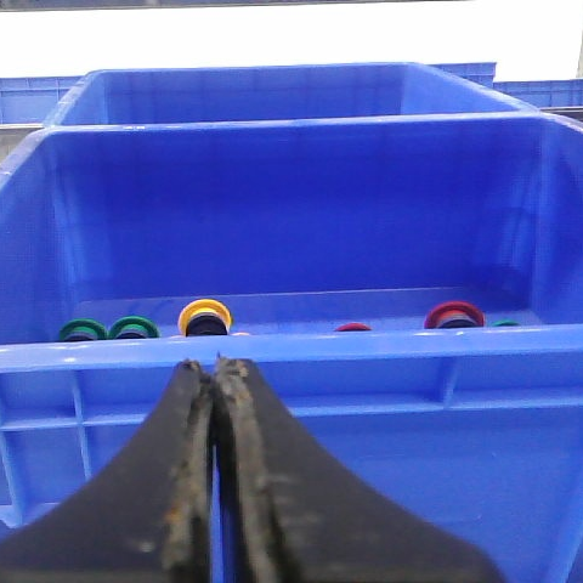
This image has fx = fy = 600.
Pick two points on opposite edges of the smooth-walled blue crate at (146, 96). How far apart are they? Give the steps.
Physical size: about 42.9 cm
Edge pixels: (63, 99), (485, 87)
Size in the image = sqrt((485 - 63)^2 + (99 - 87)^2) = 422 px
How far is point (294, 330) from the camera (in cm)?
49.8
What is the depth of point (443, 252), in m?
0.539
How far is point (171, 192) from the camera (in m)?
0.498
